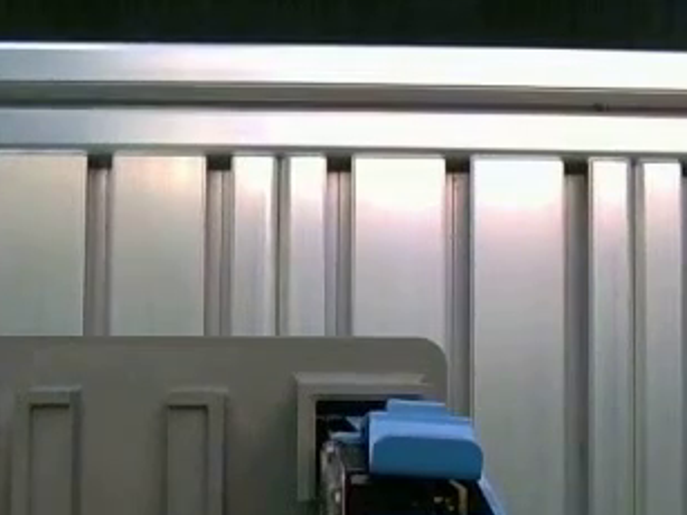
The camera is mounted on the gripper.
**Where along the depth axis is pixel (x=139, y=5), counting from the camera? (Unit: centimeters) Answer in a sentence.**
That's 117.0 cm.

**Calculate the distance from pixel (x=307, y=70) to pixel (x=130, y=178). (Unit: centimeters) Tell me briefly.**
Looks like 6.9 cm.

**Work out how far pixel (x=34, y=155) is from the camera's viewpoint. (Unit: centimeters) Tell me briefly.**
About 29.7 cm from the camera.

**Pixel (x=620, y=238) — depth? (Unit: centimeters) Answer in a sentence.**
It's 30.0 cm away.

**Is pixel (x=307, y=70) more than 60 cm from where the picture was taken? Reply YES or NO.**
NO.

